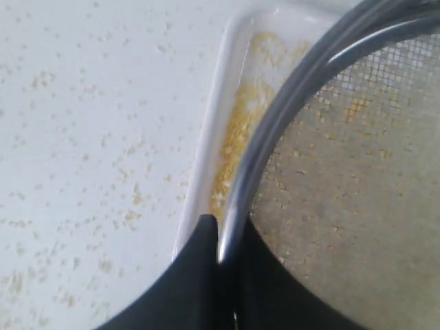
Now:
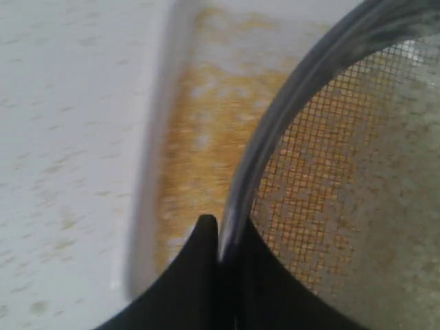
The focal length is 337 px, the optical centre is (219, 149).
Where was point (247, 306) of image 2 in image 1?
on the gripper
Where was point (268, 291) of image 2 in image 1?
on the gripper
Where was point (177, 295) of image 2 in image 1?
on the gripper
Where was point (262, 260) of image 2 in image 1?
on the gripper
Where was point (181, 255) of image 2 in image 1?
on the gripper
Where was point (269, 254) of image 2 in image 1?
on the gripper
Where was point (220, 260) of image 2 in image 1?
on the gripper
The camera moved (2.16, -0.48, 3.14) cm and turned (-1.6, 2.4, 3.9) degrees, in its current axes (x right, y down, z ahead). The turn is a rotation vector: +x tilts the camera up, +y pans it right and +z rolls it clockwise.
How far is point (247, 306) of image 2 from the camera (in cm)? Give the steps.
In image 1: it moves with the camera, so can't triangulate
Estimated depth ~ 6.7 cm
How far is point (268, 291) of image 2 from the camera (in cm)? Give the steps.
In image 1: it moves with the camera, so can't triangulate
Estimated depth ~ 7.2 cm
